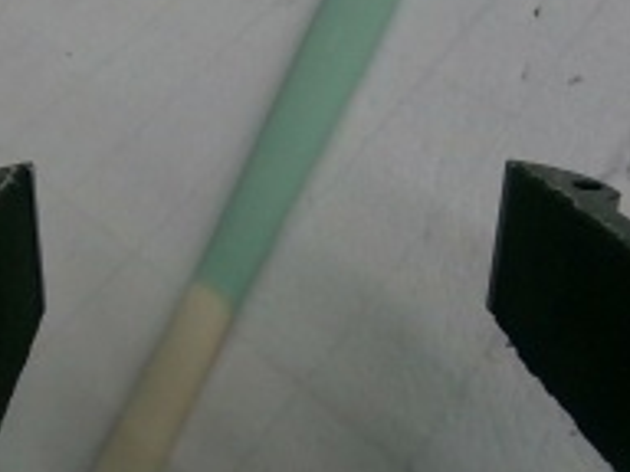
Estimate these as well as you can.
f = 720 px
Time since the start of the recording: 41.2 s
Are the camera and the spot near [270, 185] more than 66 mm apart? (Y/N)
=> Y
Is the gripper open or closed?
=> The gripper is open.
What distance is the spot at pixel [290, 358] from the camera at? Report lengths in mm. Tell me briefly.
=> The spot at pixel [290, 358] sits 125 mm from the camera.
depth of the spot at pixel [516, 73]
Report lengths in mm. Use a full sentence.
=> From the viewpoint of this photo, the spot at pixel [516, 73] is 157 mm away.
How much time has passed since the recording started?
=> 41.2 seconds have passed since the recording started.
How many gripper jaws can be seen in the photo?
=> Two gripper jaws can be seen.
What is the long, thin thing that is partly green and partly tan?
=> It looks like a stick or handle lying on the pale surface.
